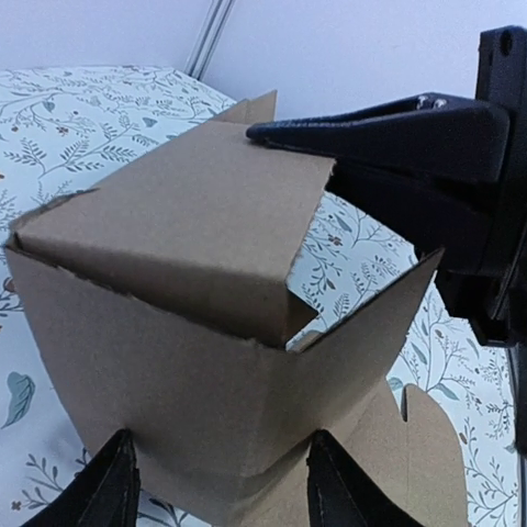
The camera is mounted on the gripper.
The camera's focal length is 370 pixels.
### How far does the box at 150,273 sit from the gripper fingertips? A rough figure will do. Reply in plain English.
The gap from the gripper tips to the box at 150,273 is around 0.06 m.

